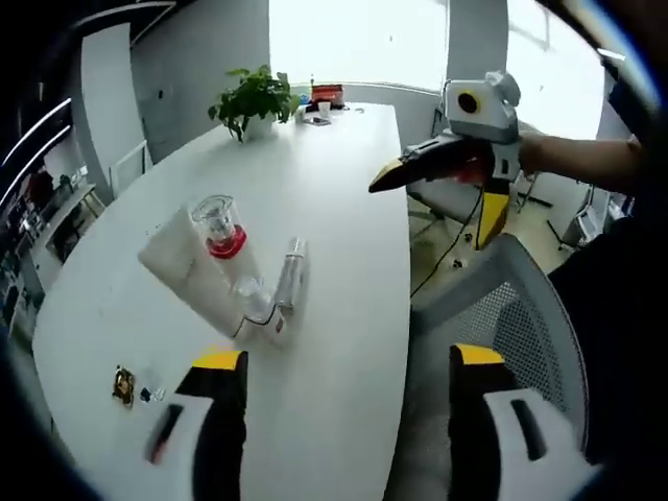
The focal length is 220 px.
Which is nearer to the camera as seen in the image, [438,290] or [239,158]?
[438,290]

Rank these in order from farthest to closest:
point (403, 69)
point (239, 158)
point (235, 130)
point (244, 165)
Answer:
point (403, 69) → point (235, 130) → point (239, 158) → point (244, 165)

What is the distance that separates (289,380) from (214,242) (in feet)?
0.577

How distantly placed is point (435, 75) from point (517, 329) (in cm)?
239.6

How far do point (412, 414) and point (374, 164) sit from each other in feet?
1.966

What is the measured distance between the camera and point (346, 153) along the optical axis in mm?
654

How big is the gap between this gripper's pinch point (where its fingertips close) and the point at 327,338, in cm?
15.0

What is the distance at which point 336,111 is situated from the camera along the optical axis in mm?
1201

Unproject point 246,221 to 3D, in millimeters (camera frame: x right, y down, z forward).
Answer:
(-187, -56, 423)

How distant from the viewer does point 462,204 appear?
1088mm

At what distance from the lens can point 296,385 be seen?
0.714ft

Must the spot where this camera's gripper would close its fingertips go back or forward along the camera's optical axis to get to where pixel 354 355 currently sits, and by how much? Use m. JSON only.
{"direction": "forward", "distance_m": 0.121}

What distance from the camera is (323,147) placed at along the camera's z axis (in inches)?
27.68

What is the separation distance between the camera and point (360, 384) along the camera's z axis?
8.63 inches

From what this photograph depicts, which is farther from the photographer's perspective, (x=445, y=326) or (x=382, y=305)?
(x=382, y=305)

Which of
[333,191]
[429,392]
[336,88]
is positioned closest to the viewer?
[429,392]

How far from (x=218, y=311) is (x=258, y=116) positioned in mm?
847

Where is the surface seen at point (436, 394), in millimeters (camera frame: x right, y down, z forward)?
(118, 173, 201)

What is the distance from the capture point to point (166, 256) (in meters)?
0.129

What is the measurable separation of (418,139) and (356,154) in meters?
1.776

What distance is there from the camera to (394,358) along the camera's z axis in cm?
23.9

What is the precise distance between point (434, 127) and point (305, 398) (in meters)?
2.361

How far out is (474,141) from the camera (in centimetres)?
18.7

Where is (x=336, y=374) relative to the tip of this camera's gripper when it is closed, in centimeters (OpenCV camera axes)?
(0.1, 9.6, 10.4)

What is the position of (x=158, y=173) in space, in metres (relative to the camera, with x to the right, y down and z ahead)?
(-0.802, -0.337, 0.693)

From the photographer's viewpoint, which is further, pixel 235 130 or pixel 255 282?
pixel 235 130

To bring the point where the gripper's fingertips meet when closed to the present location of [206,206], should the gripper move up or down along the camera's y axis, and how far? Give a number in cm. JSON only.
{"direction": "up", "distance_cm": 9.1}
